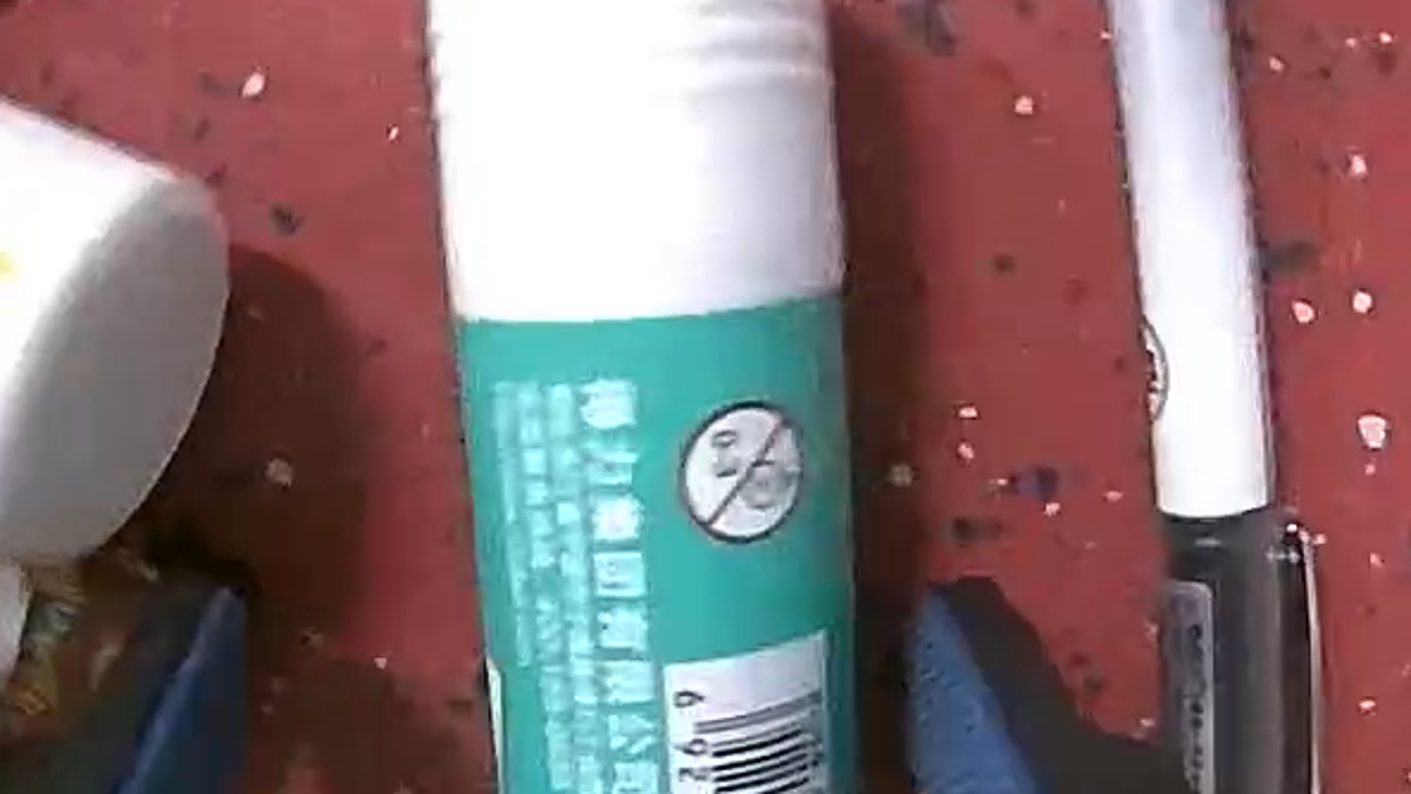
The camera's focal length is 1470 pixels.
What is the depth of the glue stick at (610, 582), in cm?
11.3
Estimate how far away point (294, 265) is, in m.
0.137
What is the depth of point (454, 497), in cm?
13.6
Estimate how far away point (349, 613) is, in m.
0.139
